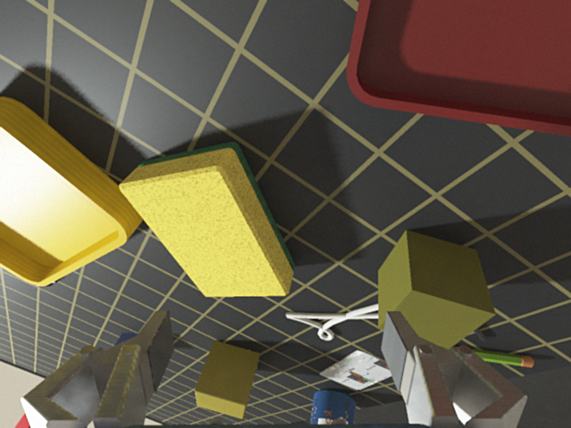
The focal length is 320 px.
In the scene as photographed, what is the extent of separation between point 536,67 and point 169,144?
7.16 inches

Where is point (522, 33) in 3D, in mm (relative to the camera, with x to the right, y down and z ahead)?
(88, -67, 117)

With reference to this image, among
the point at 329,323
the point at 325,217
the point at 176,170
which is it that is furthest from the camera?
the point at 329,323

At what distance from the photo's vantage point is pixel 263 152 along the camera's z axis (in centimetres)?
18.0

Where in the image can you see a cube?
[434,288]

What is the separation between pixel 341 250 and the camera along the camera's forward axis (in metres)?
0.221

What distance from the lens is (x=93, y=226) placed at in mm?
260

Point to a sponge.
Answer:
(213,220)

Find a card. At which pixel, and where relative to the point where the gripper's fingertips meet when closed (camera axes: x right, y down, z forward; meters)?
(358, 370), offset (0.082, 0.115, 0.194)

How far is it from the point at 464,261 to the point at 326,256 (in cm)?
8.7

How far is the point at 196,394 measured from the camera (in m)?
0.335

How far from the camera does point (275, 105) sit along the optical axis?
160mm

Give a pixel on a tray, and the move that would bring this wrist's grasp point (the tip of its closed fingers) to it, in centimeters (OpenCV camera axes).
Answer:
(48,207), offset (-18.8, -6.0, 10.8)

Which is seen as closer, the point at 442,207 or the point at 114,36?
the point at 114,36

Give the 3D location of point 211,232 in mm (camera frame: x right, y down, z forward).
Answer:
(-45, 11, 194)

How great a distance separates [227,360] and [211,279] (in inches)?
6.67

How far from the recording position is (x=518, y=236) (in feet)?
0.597

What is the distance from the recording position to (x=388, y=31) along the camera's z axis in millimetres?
126

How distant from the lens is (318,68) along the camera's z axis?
143 millimetres

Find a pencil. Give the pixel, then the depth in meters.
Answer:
(504, 358), 0.258 meters

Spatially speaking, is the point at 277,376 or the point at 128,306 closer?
the point at 128,306

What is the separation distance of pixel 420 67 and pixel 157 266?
256 millimetres
